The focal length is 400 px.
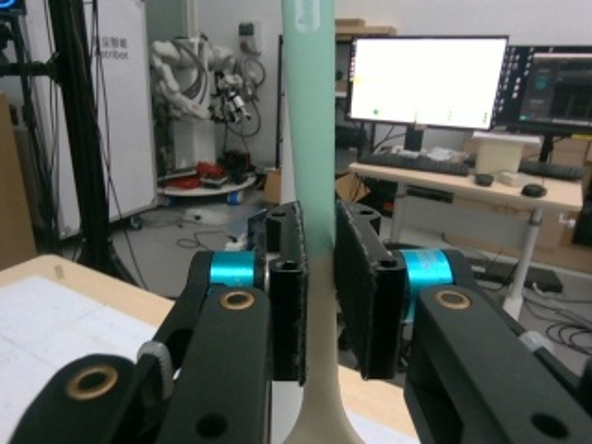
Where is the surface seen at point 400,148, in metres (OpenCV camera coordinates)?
(0.506, -0.356, 1.980)

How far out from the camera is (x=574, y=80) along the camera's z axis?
1.545 metres

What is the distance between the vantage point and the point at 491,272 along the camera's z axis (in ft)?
7.008

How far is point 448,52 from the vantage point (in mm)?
1646

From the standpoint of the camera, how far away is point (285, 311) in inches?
3.08

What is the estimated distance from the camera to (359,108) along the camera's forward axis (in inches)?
74.45

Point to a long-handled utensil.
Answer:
[308, 139]

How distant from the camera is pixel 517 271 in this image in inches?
71.98

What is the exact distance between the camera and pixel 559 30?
2.131m

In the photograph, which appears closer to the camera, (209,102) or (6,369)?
(6,369)

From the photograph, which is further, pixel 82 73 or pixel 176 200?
pixel 176 200

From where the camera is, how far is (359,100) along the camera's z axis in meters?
1.880

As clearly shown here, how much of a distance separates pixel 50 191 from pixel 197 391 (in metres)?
1.807

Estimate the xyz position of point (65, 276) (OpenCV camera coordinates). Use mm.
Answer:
(-424, 101, 719)

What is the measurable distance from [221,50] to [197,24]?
318mm

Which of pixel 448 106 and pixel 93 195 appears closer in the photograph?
pixel 93 195

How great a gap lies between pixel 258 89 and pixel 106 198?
7.274 feet

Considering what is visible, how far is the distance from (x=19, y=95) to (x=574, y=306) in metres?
2.939
